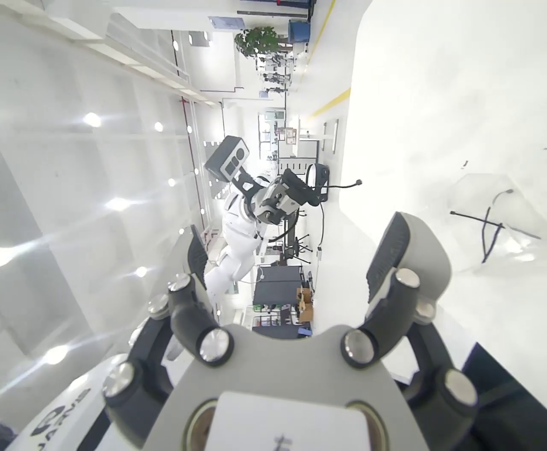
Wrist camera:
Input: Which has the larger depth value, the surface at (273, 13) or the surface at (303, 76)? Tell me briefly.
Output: My answer is the surface at (303, 76).
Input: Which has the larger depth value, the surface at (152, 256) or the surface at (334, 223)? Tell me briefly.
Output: My answer is the surface at (152, 256).
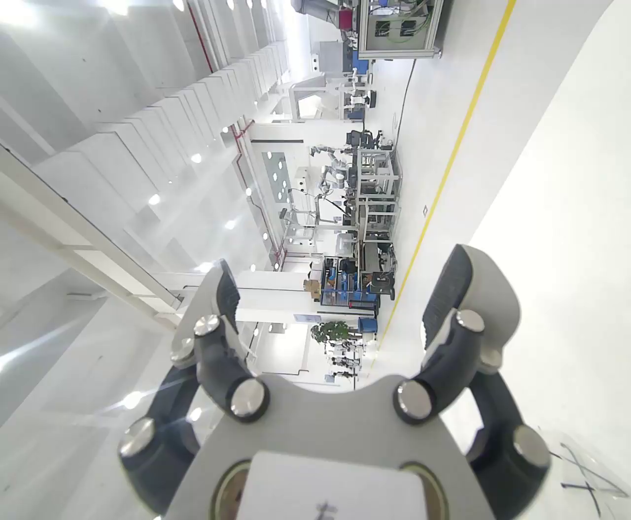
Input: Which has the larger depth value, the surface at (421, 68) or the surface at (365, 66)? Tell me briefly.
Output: My answer is the surface at (365, 66).
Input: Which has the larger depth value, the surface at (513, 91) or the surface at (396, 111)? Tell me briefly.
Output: My answer is the surface at (396, 111).
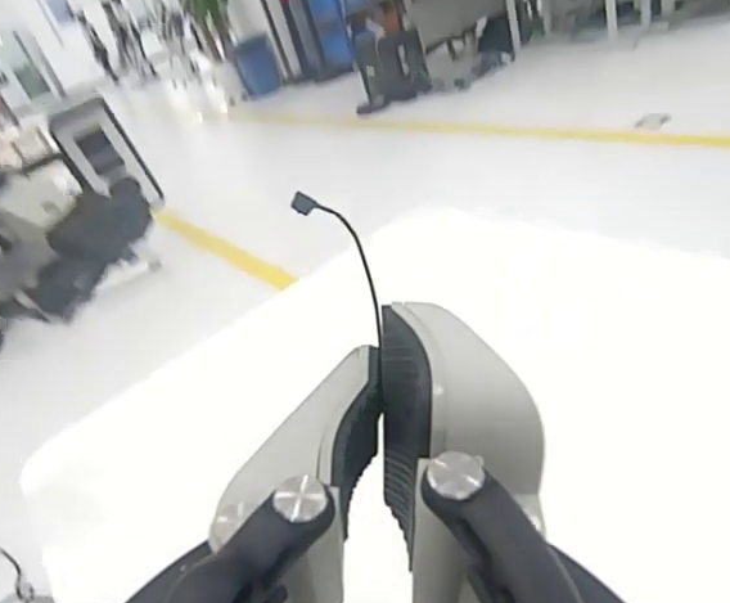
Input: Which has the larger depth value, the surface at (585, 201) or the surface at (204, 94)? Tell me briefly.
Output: My answer is the surface at (204, 94).
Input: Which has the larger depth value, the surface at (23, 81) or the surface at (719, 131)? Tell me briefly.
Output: My answer is the surface at (23, 81).
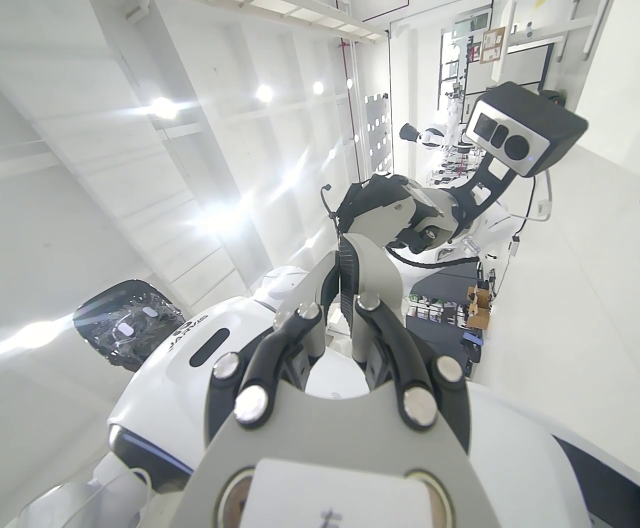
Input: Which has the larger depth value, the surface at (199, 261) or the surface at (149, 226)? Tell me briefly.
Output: My answer is the surface at (199, 261).
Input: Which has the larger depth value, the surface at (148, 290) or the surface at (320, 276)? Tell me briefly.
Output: My answer is the surface at (148, 290).
